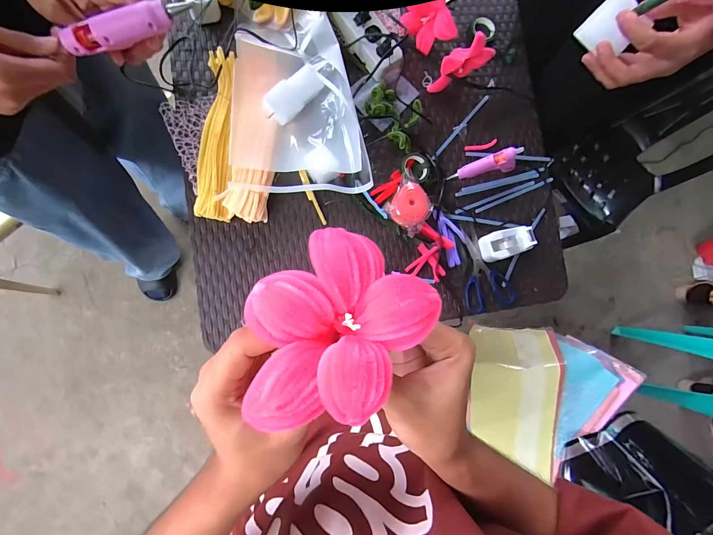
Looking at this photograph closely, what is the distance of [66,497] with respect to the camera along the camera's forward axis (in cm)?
111.3

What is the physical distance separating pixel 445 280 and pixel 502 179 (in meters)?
0.25

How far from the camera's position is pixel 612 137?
3.519 ft

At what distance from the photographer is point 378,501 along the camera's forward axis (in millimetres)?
273

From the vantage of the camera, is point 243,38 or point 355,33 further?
point 355,33

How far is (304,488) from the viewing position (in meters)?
0.30

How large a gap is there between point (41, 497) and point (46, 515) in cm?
6.5

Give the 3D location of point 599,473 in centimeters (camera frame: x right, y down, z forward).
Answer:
(67.6, 57.5, 87.7)

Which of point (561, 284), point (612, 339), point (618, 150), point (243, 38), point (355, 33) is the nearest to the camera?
point (243, 38)

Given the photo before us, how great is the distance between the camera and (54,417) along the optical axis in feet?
3.63

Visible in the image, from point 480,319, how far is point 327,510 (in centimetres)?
136.2

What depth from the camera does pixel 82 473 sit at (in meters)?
1.11

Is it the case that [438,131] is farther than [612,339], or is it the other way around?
[612,339]

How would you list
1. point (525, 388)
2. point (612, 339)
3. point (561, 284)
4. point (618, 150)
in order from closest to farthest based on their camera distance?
point (561, 284) → point (525, 388) → point (618, 150) → point (612, 339)

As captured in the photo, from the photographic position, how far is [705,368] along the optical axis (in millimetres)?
1484

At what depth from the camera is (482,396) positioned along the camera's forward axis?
3.293 ft

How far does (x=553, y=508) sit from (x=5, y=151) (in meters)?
0.75

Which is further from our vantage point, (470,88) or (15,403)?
(15,403)

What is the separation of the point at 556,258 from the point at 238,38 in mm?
738

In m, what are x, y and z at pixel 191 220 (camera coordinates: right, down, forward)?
(-0.297, -0.085, 0.563)

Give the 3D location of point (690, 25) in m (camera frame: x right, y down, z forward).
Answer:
(0.331, -0.240, 0.319)

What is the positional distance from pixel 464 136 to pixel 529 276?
319mm

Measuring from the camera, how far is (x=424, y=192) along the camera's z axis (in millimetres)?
595
